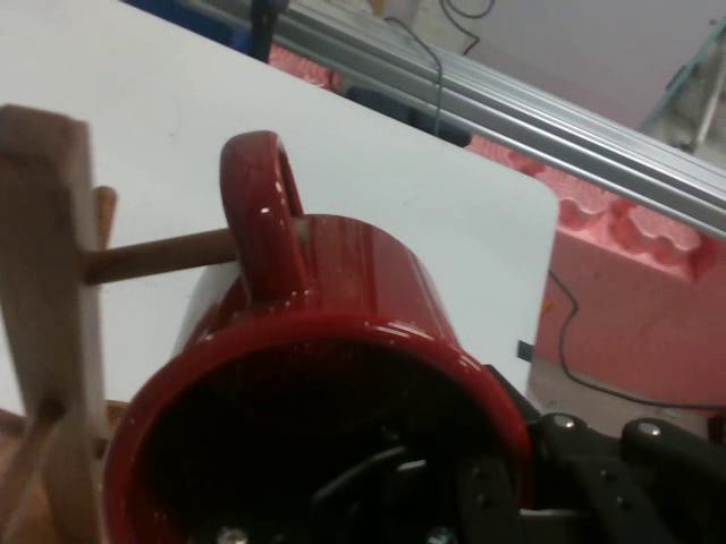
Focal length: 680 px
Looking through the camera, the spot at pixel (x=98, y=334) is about 22.9 centimetres away.
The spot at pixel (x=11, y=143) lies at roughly 15.2 centimetres from the camera.
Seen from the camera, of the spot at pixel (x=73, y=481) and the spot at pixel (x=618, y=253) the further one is the spot at pixel (x=618, y=253).
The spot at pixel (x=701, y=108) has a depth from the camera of 191.2 centimetres.
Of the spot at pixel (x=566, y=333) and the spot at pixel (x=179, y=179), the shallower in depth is the spot at pixel (x=179, y=179).
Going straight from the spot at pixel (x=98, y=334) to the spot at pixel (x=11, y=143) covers 9.2 centimetres.
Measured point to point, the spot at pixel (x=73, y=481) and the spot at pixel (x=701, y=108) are 200.4 centimetres apart.
